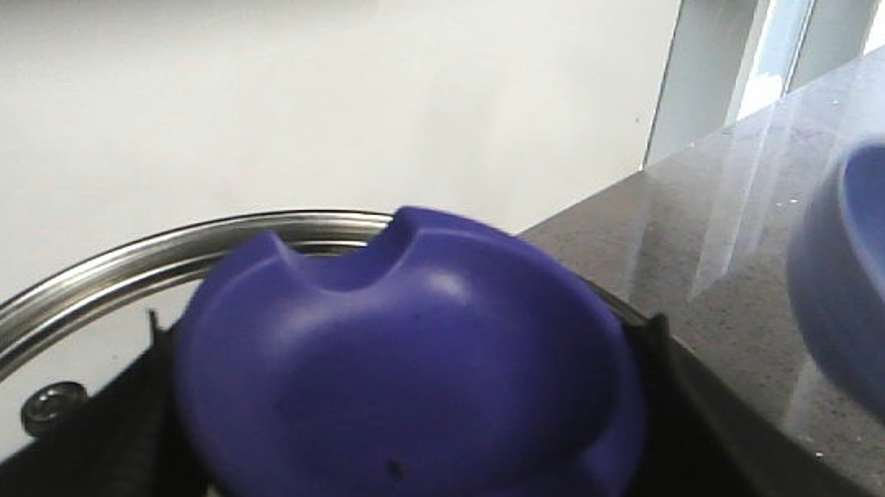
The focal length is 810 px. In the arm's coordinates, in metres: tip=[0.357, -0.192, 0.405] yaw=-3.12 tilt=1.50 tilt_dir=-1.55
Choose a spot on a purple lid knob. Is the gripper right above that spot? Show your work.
Purple lid knob: pixel (418, 399)
Where the gripper would land: (419, 374)
Error right in the picture ≈ -0.001 m
Error up in the picture ≈ -0.013 m
Picture right, in the arm's axes = (cos(yaw), sin(yaw)) = (cos(-3.12), sin(-3.12)) = (-1.000, -0.022)
Picture up, in the arm's axes = (-sin(yaw), cos(yaw)) = (0.022, -1.000)
Move = error right × picture right + error up × picture up = -0.001 × (-1.000, -0.022) + (-0.013) × (0.022, -1.000) = (0.001, 0.013) m
Goal = tip + move = (0.357, -0.192) + (0.001, 0.013) = (0.358, -0.179) m
Length of the move = √(0.001² + 0.013²) = 0.013 m
Lined up (within 0.02 m)? 0.013 < 0.02, so yes
